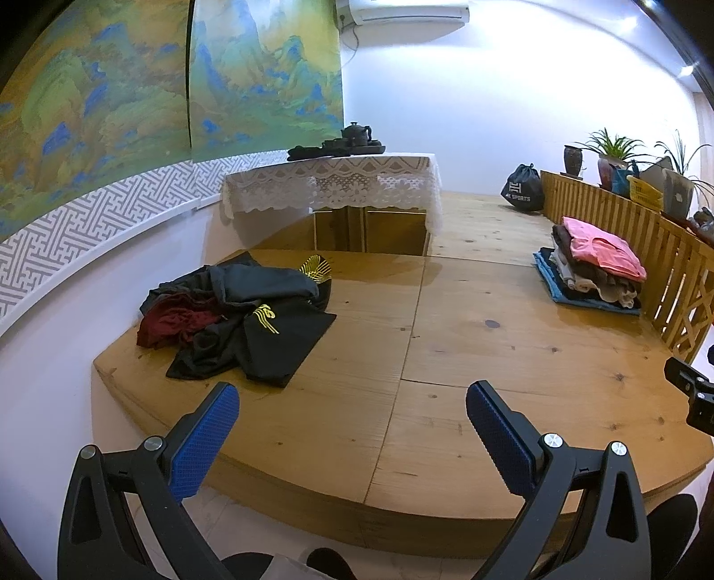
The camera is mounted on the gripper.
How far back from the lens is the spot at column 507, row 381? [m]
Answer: 0.353 metres.
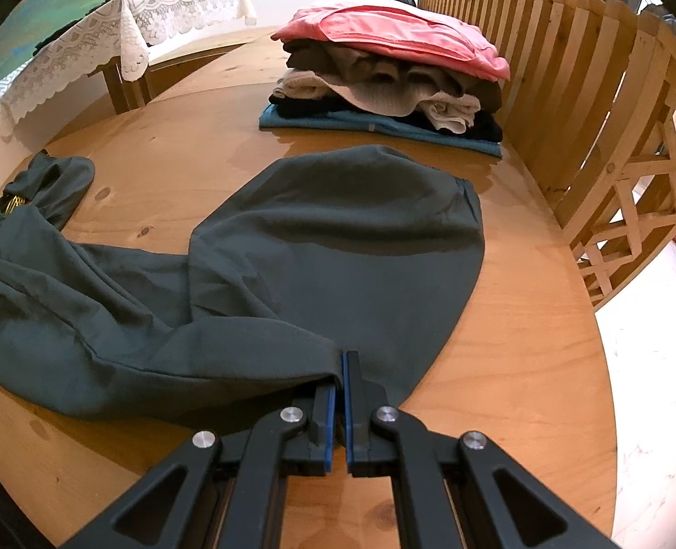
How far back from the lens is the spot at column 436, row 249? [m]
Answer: 0.193 metres.
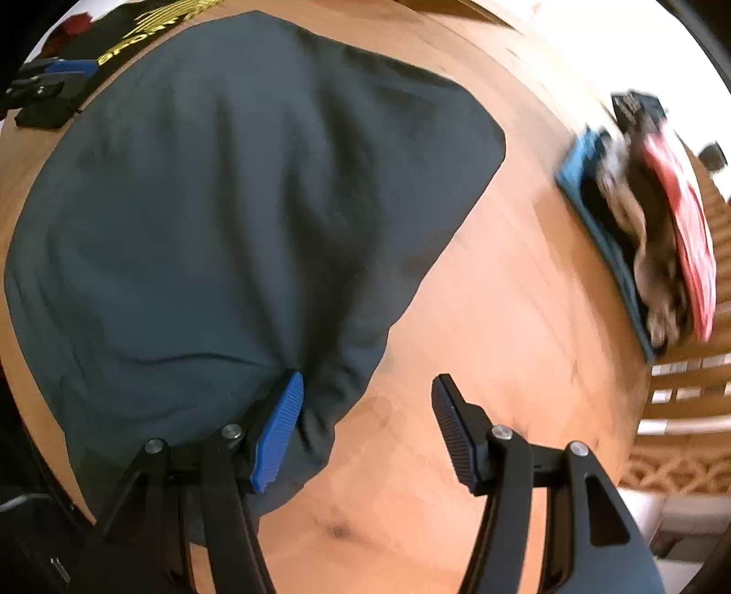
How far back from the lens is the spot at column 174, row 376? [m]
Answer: 0.104 metres.
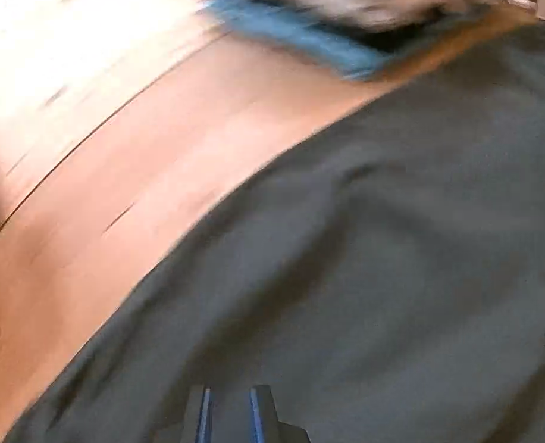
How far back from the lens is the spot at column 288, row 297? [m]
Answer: 0.221 metres.
